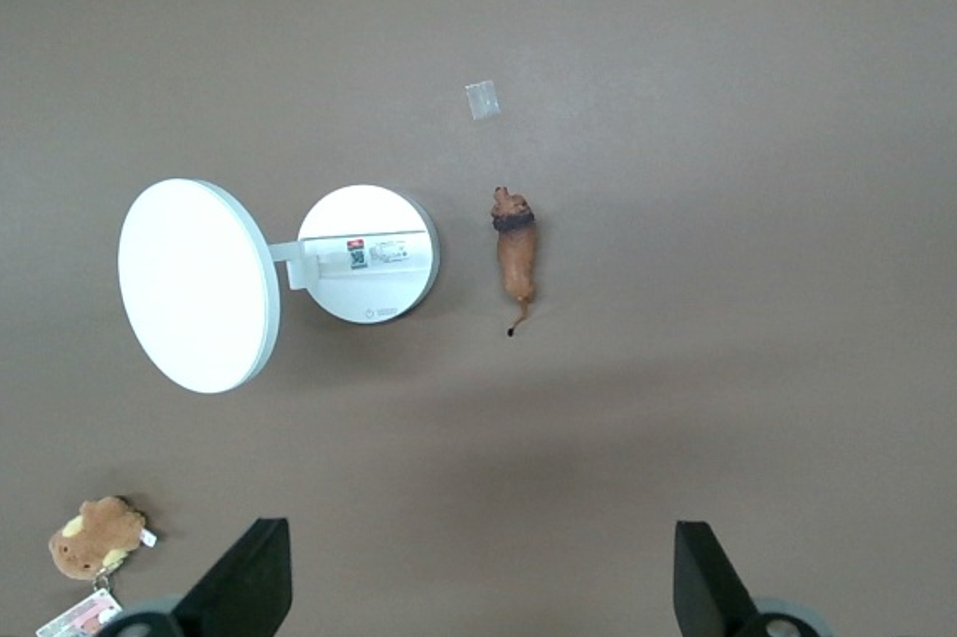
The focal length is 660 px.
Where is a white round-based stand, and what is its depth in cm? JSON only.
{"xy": [201, 294], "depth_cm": 34.8}
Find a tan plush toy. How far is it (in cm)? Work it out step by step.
Position in the image: (95, 541)
Edge pixels: (75, 518), (121, 562)
Apparent span = √((121 − 75)² + (562 − 518)²) = 64 px
Physical span ≈ 5.9 cm
Distance from the camera = focal length × physical span ÷ apparent span = 660 × 5.9 ÷ 64 = 60.8 cm
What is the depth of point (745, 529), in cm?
59.1
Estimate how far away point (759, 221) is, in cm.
56.1
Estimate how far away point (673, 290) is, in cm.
57.2
